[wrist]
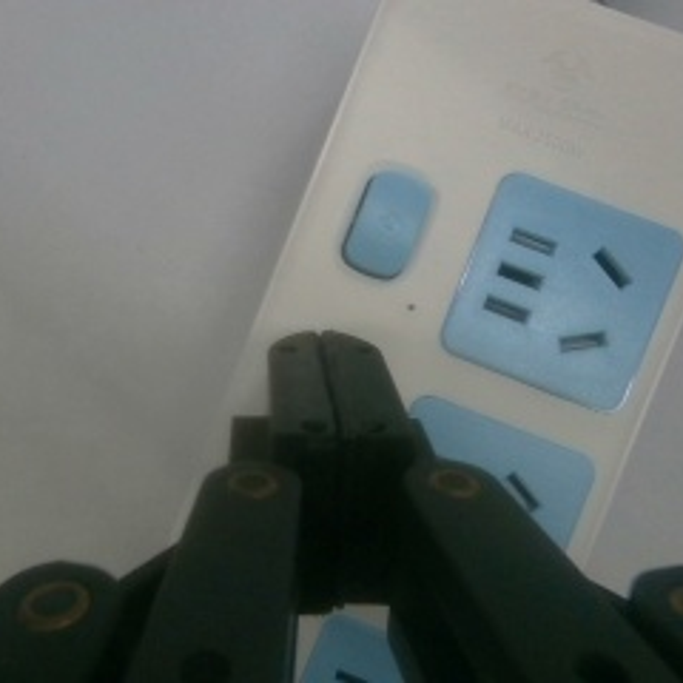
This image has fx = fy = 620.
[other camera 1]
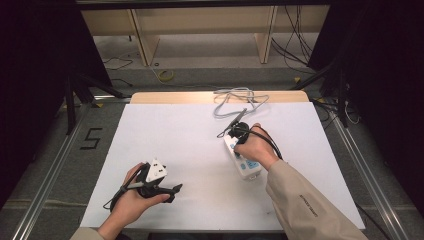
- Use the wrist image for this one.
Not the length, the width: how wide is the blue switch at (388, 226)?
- 12 mm
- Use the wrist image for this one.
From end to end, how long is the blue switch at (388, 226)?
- 20 mm
